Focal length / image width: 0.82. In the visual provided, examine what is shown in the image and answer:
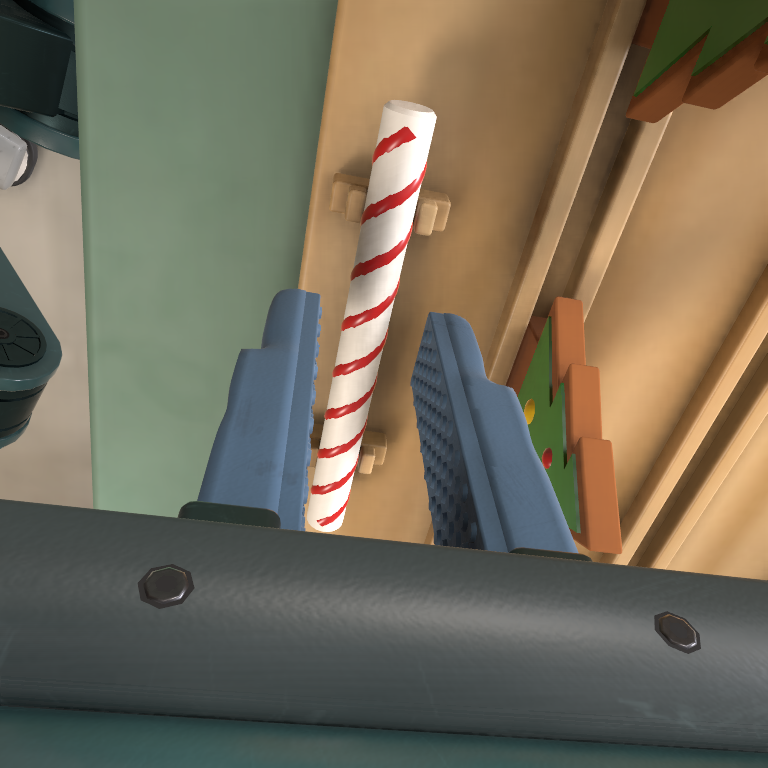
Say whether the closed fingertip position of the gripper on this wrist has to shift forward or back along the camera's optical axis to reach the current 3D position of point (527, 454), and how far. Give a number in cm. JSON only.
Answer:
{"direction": "back", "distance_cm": 4.5}

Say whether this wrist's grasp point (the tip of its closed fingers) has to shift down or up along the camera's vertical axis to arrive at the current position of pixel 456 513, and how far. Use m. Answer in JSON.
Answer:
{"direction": "down", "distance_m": 0.032}

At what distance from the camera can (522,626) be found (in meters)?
0.061

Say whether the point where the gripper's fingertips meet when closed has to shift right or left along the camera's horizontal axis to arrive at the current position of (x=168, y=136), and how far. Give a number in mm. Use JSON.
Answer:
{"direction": "left", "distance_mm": 52}

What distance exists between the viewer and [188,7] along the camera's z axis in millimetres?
150

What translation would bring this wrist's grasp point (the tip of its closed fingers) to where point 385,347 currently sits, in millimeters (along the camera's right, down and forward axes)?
(4, 0, 39)

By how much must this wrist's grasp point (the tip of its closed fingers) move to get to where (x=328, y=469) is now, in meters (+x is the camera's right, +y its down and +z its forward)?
(-0.013, 0.037, 0.039)

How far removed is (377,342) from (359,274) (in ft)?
0.064

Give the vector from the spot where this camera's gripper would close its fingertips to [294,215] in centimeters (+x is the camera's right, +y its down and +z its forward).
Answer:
(-2.1, -3.6, 2.6)

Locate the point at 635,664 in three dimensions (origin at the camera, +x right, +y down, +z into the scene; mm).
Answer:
(24, 27, 60)

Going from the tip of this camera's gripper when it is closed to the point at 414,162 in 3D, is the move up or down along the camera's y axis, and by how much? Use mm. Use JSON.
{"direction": "up", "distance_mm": 39}

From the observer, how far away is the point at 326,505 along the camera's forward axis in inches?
7.84

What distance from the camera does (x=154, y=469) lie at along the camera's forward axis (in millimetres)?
227

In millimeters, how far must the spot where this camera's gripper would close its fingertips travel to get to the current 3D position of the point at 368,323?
13

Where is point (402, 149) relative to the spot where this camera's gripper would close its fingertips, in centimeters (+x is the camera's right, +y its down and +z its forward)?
(0.8, -4.1, -1.2)

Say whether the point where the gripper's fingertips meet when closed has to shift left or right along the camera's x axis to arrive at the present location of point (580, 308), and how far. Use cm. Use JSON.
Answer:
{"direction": "right", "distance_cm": 5.5}

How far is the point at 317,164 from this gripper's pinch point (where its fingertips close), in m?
0.047

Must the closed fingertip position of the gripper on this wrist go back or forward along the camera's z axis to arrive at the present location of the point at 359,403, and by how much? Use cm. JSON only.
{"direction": "forward", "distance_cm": 2.6}

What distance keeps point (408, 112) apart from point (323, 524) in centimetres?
12.5
